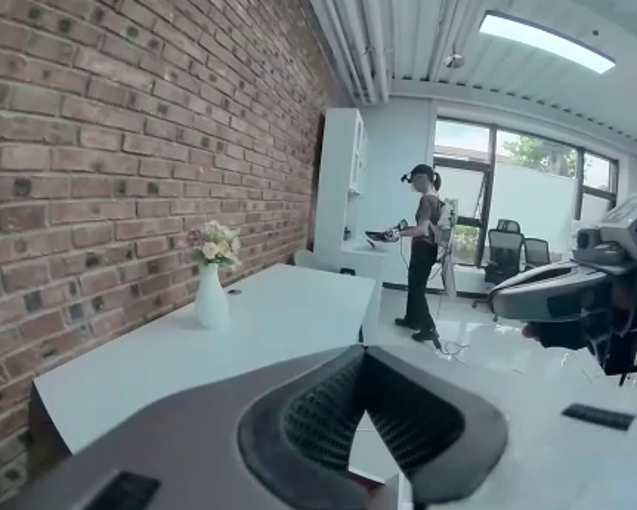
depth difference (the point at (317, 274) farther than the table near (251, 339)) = 0.6 m
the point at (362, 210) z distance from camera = 2.8 m
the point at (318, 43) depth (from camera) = 1.2 m
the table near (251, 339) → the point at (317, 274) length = 0.6 m
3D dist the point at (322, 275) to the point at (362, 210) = 1.8 m
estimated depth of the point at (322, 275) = 1.2 m
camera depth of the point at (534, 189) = 2.2 m
